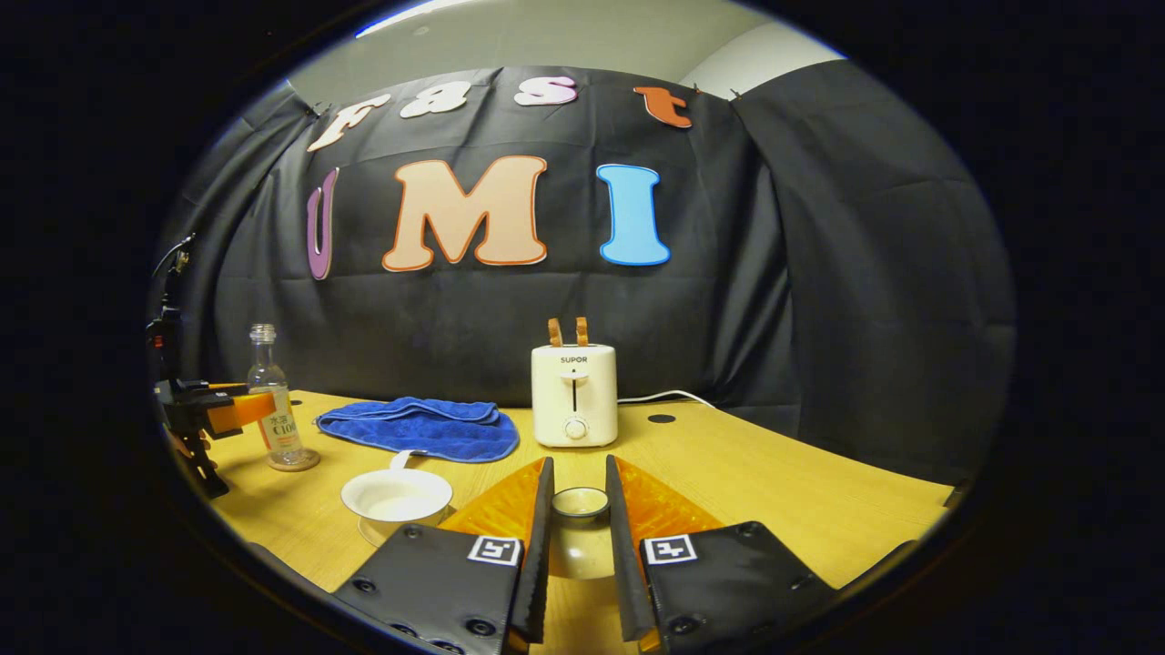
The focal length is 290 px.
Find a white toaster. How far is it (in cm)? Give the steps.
Position in the image: (572, 369)
Edge pixels: (531, 396), (616, 395)
Apparent size = √((616 - 531)² + (396 - 395)²) = 85 px
Real size ≈ 13.7 cm
Depth = focal length × real size / apparent size = 290 × 13.7 / 85 = 46.7 cm
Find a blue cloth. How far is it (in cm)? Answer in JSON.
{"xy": [462, 430], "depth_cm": 46.6}
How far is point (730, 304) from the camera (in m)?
0.685
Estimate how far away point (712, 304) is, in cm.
69.1
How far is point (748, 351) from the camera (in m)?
0.670
